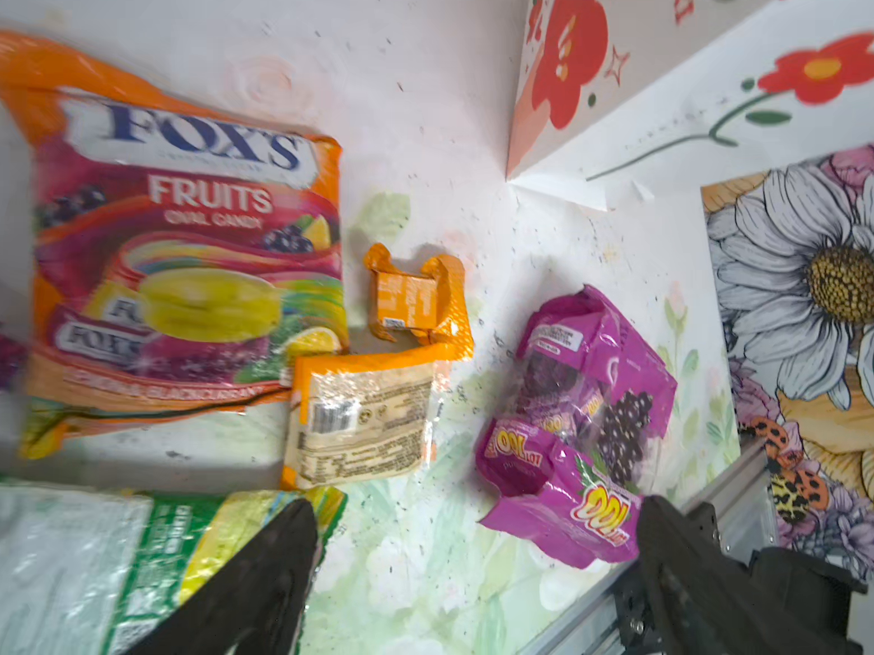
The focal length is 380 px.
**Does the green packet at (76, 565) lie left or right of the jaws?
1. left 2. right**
1

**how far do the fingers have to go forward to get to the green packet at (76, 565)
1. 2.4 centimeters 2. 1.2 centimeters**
1

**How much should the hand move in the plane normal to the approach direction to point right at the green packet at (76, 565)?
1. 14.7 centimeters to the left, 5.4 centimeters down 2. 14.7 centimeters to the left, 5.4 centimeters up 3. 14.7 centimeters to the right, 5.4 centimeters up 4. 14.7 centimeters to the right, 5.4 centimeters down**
1

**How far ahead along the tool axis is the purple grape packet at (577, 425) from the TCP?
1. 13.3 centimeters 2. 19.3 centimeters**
1

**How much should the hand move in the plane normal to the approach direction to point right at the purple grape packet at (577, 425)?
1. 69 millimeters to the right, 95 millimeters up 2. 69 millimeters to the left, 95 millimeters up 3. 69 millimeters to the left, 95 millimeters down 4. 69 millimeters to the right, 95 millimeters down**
4

